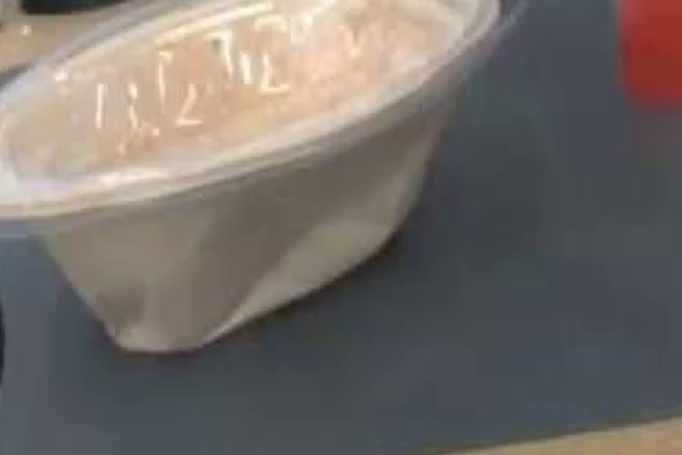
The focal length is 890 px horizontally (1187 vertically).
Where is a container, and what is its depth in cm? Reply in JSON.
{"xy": [159, 116], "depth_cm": 36.9}
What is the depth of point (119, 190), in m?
0.250
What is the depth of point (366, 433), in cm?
26.4
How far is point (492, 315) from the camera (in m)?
0.302
